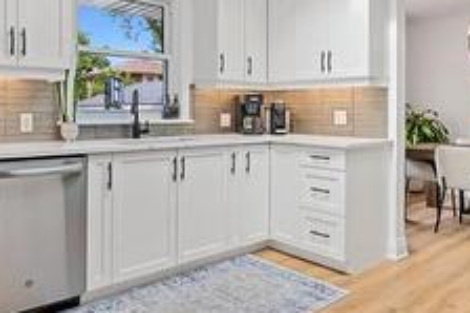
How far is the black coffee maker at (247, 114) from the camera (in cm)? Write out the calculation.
Edge pixels: (250, 93), (250, 134)
True size ≈ 37.2 cm
Size in the image = 134 - 93 = 41 px
Focal length ≈ 420 px
Distance = focal length · true size / size in the image = 420 · 37.2 / 41 = 381.1 cm
